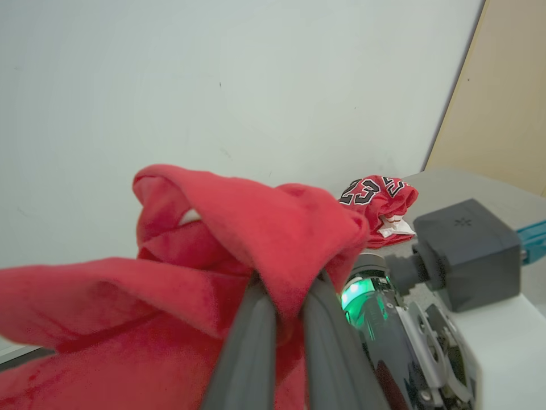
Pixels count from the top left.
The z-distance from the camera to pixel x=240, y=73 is 0.68 m.
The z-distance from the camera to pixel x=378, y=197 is 0.56 m.
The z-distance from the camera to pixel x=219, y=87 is 0.66 m.
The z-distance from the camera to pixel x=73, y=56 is 0.47 m.
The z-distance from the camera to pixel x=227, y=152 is 0.74 m.
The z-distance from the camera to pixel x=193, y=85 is 0.62 m.
